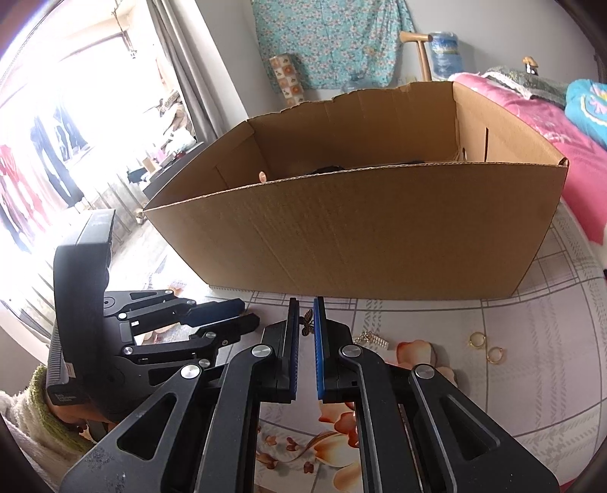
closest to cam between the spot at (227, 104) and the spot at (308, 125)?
The spot at (308, 125)
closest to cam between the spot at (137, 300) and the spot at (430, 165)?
The spot at (430, 165)
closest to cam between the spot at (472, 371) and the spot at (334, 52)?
The spot at (472, 371)
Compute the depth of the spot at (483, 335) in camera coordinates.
0.117 meters
